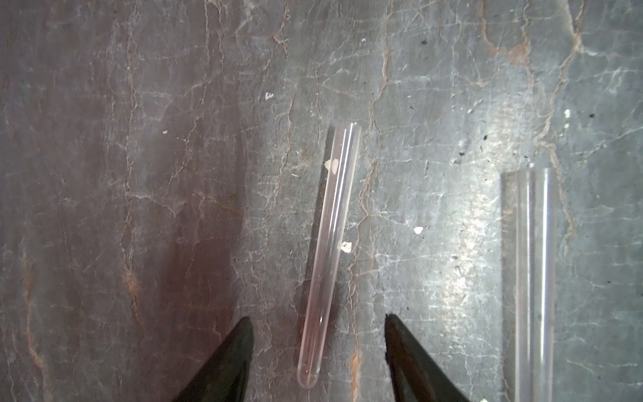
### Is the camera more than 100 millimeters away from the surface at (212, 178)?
yes

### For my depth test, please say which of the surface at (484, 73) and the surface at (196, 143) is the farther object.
The more distant is the surface at (196, 143).

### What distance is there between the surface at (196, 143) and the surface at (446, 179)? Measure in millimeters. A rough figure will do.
My estimate is 163 millimeters.

